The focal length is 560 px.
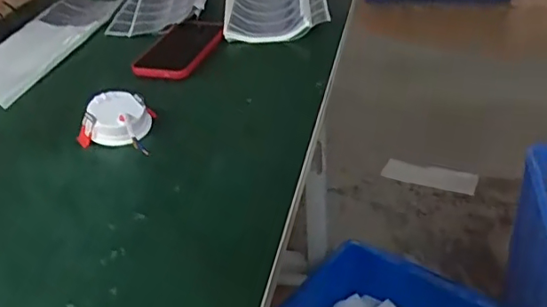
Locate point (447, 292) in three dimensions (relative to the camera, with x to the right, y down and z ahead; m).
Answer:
(0.351, 0.281, 1.126)

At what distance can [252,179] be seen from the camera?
548mm

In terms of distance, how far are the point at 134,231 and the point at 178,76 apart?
27.9cm

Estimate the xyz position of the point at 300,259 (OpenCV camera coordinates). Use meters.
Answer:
(0.064, 0.251, 1.321)

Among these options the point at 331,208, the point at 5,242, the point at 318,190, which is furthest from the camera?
the point at 331,208

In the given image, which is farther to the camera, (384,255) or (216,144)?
(384,255)

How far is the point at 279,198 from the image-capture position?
508mm

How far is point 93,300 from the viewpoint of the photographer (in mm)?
427

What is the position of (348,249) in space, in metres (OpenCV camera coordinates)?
(0.162, 0.208, 1.201)

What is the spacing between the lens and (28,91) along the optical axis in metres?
0.77

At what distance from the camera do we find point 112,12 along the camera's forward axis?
916 millimetres

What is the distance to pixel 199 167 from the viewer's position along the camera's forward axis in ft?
1.89

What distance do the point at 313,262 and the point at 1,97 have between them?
80.2cm

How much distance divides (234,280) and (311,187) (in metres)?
0.73

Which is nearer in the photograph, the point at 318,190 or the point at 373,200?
the point at 318,190

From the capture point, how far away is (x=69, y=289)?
17.19 inches

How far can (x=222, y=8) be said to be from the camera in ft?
2.88

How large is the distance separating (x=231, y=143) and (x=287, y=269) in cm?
77.4

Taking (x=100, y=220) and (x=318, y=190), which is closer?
(x=100, y=220)

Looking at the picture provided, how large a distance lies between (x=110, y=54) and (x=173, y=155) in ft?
0.94

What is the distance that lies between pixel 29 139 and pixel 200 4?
13.00 inches

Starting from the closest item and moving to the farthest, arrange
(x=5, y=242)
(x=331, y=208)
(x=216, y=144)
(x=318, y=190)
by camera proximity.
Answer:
(x=5, y=242), (x=216, y=144), (x=318, y=190), (x=331, y=208)

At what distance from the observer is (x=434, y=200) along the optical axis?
63.41 inches
